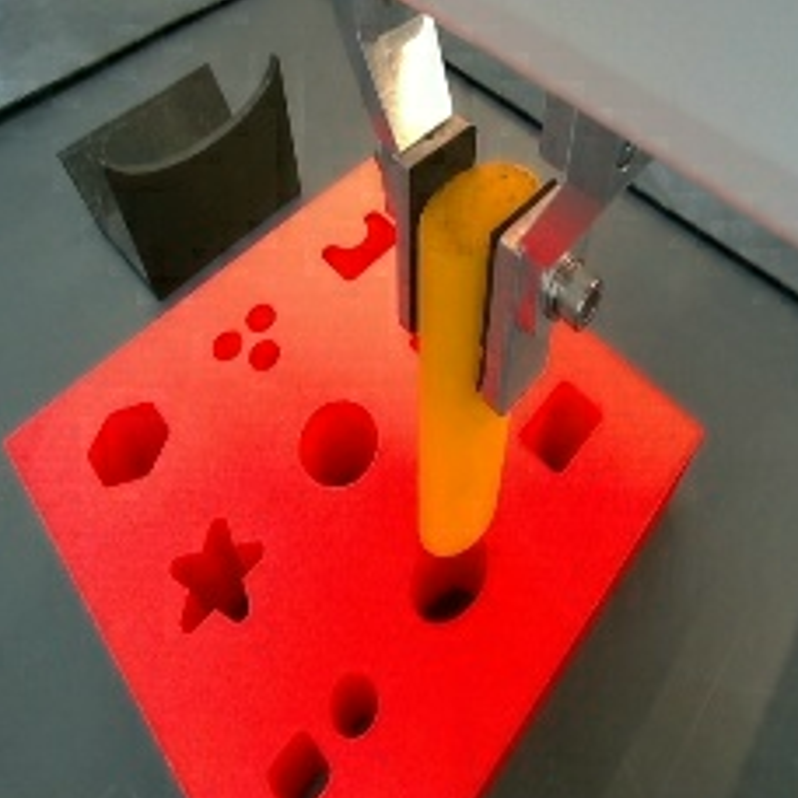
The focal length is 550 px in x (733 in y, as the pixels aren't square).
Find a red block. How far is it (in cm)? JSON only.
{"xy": [330, 698], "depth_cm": 19.9}
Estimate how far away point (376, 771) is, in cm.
18.8
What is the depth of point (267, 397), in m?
0.257
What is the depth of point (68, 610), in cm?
26.5
